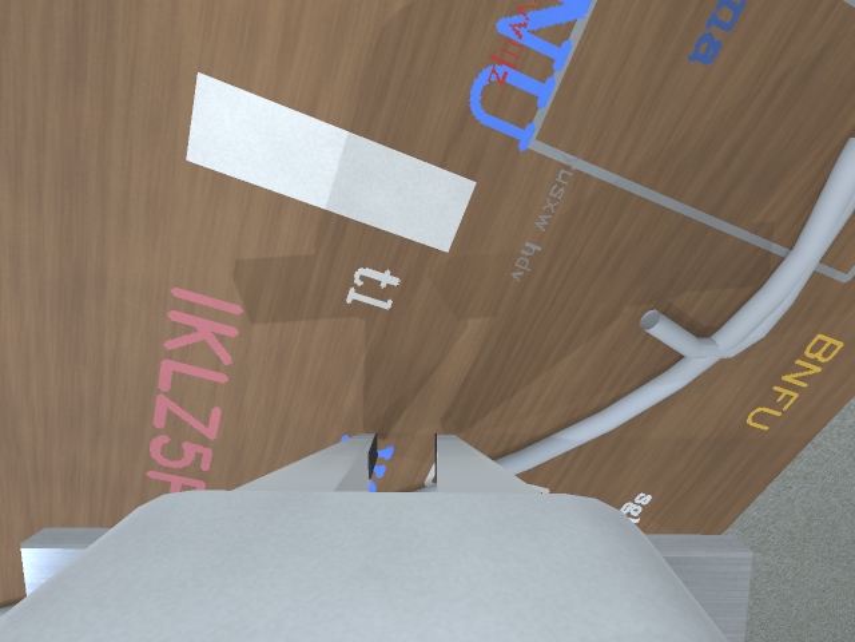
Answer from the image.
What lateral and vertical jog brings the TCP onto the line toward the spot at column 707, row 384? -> 102 millimetres to the right and 19 millimetres up
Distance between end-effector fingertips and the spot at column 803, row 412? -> 144 millimetres
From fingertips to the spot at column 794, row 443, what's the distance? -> 146 millimetres
